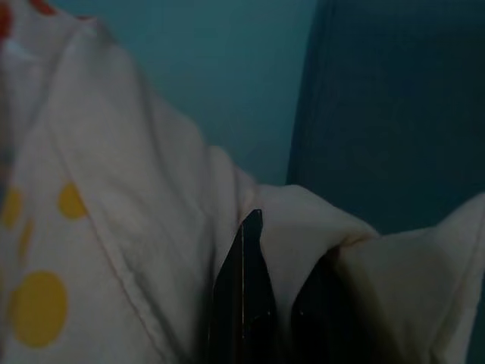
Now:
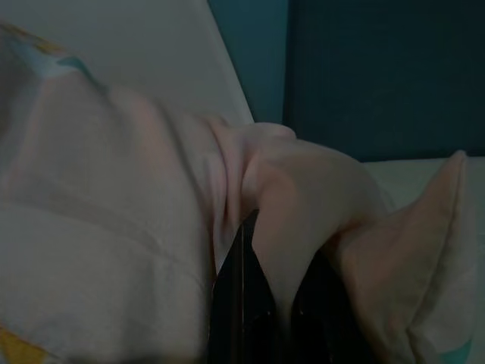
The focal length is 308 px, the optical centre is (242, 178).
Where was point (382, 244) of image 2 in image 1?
on the gripper
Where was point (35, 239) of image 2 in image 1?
out of view
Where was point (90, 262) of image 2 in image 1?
out of view
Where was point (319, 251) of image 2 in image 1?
on the gripper
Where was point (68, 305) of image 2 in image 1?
out of view
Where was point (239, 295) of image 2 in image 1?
on the gripper
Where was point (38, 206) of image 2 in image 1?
out of view
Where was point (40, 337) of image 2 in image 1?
out of view
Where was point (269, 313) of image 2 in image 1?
on the gripper
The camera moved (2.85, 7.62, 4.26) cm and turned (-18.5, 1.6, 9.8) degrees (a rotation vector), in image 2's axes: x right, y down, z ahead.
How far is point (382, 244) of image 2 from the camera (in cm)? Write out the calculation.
Same point in image 1: it moves with the camera, so can't triangulate
Depth: about 6.7 cm
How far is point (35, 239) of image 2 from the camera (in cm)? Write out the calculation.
Same point in image 1: out of view, so can't triangulate
Depth: about 8.0 cm
